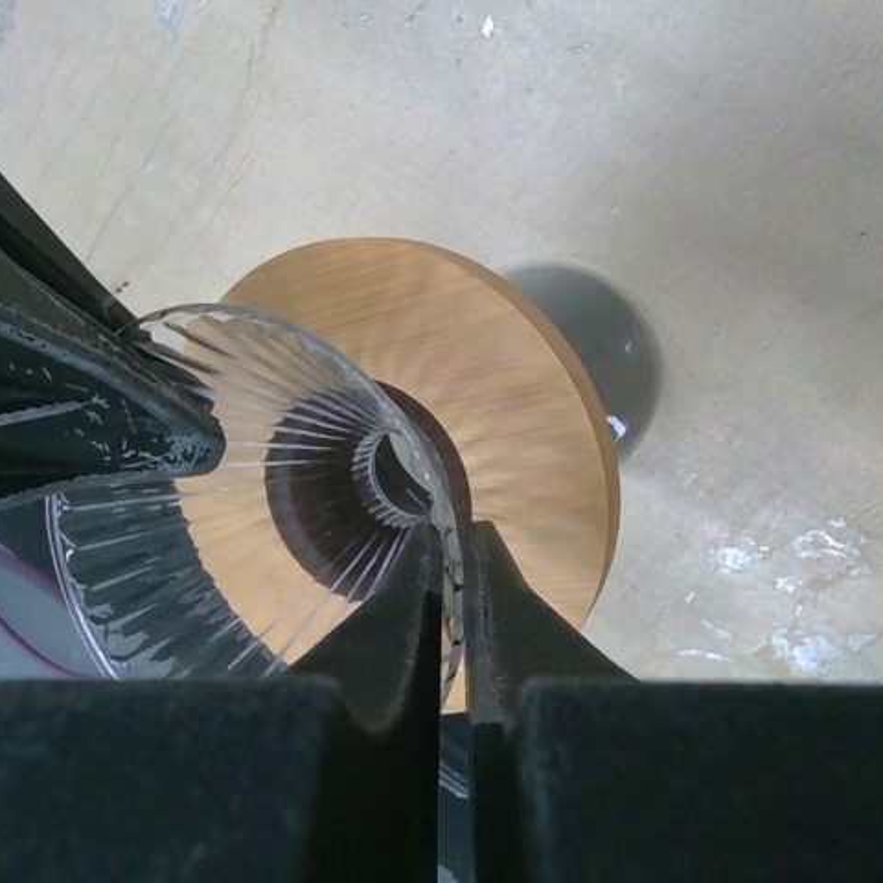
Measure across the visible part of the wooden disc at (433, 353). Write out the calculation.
Actual size ≈ 8.9 cm
Edge pixels: (316, 244), (617, 525)
Size in the image = √((617 − 316)² + (525 − 244)²) = 412 px
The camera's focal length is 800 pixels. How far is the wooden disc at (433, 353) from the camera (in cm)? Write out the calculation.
Depth = focal length × actual size / size in the image = 800 × 8.9 / 412 = 17.3 cm
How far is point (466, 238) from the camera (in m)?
0.313
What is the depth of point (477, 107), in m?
0.297
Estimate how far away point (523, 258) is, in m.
0.306
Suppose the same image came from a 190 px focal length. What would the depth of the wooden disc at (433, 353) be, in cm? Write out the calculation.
Depth = focal length × actual size / size in the image = 190 × 8.9 / 412 = 4.1 cm
